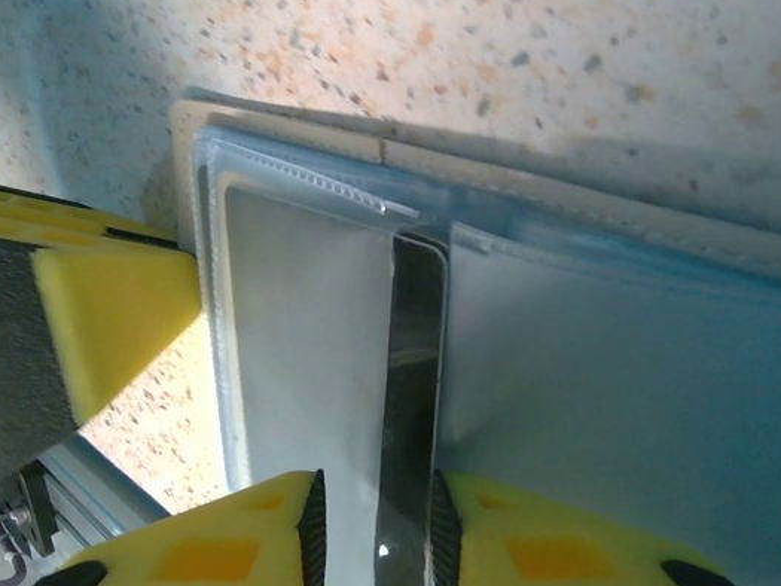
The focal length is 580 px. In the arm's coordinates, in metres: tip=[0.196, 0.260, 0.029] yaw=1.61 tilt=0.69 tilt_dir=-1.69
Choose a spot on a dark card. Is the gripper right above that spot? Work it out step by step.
Dark card: at (412, 368)
Going straight down, the gripper lands at: (420, 464)
Gap right in the image ≈ -0.002 m
Gap up in the image ≈ 0.018 m
Image right, in the arm's axes = (cos(yaw), sin(yaw)) = (cos(1.61), sin(1.61)) = (-0.039, 0.999)
Image up, in the arm's axes = (-sin(yaw), cos(yaw)) = (-0.999, -0.039)
Move = gap right × image right + gap up × image up = -0.002 × (-0.039, 0.999) + 0.018 × (-0.999, -0.039) = (-0.018, -0.003) m
Target = tip + move = (0.196, 0.260) + (-0.018, -0.003) = (0.178, 0.257) m
Length of the move = √((-0.018)² + (-0.003)²) = 0.018 m
Lined up (within 0.02 m)? 0.018 < 0.02, so yes
